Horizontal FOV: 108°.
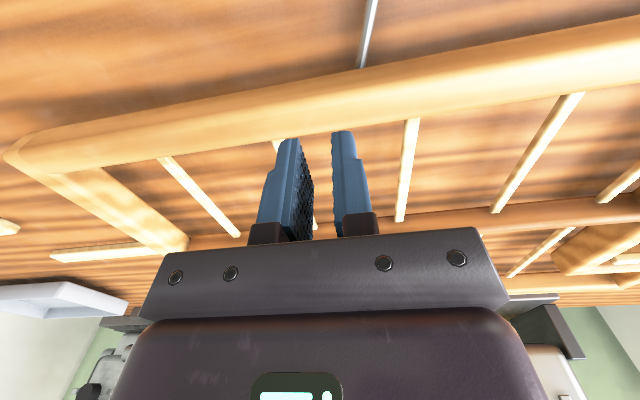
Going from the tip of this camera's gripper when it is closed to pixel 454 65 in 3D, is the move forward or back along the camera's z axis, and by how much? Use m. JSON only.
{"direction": "forward", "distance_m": 0.048}

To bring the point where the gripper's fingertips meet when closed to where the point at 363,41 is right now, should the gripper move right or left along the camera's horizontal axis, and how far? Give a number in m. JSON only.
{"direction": "right", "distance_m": 0.035}

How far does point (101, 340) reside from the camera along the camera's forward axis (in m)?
1.856

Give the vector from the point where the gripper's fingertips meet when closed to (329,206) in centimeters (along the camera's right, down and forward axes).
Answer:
(1.6, 3.2, 28.2)

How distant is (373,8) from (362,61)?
0.038 m

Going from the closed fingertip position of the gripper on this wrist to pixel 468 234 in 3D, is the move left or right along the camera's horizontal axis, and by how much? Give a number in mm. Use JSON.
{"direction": "right", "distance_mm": 38}

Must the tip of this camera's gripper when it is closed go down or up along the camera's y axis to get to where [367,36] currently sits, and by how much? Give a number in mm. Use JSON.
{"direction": "up", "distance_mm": 114}

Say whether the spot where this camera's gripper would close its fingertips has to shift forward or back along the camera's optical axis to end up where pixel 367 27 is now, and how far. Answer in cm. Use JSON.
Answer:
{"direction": "forward", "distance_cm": 5.9}

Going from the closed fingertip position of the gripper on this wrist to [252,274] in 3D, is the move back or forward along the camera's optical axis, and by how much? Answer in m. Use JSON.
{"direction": "back", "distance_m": 0.063}

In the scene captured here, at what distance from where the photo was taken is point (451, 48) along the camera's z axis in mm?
217

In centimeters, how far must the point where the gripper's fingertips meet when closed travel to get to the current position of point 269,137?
10.3

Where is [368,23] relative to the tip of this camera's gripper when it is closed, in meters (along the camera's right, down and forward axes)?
(0.038, -0.120, 0.057)

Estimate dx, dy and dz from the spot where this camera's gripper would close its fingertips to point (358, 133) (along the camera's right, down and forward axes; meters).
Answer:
(0.047, -0.062, 0.161)

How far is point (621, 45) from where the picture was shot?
0.517ft

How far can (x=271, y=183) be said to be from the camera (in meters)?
0.098

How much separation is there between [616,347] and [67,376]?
3.486 meters

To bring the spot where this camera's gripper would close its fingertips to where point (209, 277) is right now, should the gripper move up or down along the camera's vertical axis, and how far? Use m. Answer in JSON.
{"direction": "down", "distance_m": 0.043}

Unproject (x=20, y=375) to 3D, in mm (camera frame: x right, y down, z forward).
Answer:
(-1867, 1094, 1470)

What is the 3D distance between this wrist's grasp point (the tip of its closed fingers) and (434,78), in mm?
119
